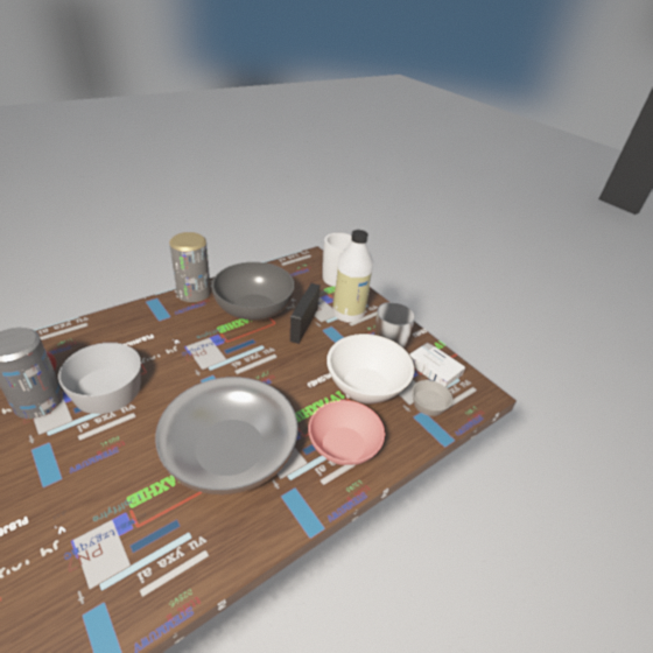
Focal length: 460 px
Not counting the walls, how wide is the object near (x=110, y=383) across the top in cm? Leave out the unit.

10.8

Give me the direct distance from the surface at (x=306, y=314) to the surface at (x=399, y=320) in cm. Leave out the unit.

16.7

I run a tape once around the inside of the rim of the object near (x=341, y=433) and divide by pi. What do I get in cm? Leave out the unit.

10.3

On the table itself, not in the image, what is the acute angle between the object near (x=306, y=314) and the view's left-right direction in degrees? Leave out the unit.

73

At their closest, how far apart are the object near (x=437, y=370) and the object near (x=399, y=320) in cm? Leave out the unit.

1.5

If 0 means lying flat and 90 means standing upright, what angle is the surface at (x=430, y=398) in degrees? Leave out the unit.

1

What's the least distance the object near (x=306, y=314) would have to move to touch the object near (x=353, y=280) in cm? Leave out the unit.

2.9

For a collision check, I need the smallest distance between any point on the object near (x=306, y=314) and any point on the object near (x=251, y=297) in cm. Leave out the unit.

2.2

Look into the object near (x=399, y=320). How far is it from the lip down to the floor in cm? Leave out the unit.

8.1

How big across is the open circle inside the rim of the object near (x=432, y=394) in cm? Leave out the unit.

6.1

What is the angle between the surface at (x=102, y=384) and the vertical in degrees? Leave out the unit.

90

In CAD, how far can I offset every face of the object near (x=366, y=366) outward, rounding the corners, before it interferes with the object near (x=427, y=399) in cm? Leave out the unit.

1.9

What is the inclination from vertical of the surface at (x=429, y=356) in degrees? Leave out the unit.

90

